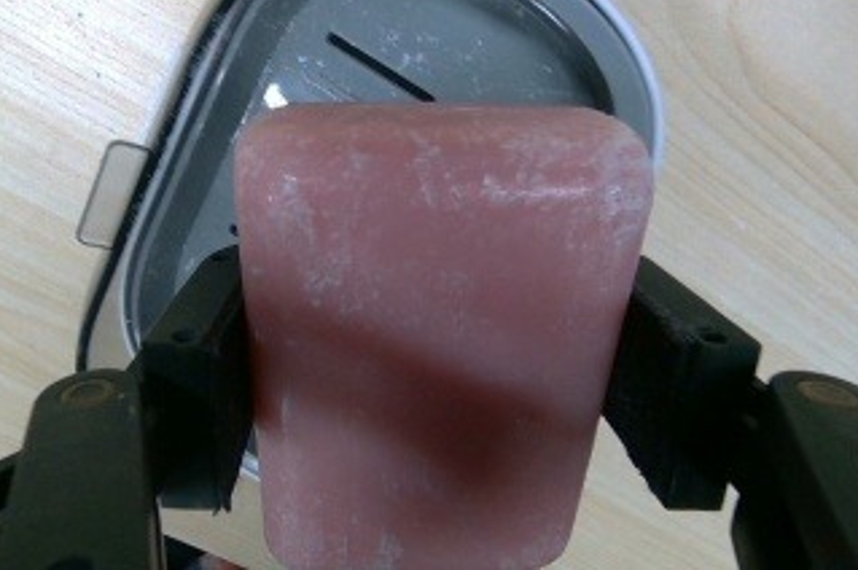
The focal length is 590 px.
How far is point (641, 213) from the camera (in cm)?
7.0
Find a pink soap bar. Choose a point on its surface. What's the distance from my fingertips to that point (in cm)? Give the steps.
Where the fingertips would meet: pixel (416, 292), depth ≈ 11.2 cm
Pink soap bar: pixel (445, 219), depth ≈ 6.9 cm
Ahead = object depth - fingertip depth = 6.9 - 11.2 = -4.3 cm
Right of the fingertips ≈ 0.0 cm
Down from the fingertips ≈ -1.2 cm
Total distance = sqrt(ahead^2 + right^2 + down^2) = sqrt((-4.3)^2 + 0.0^2 + (-1.2)^2) = 4.5 cm
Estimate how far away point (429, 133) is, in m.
0.068
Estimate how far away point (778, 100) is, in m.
0.148
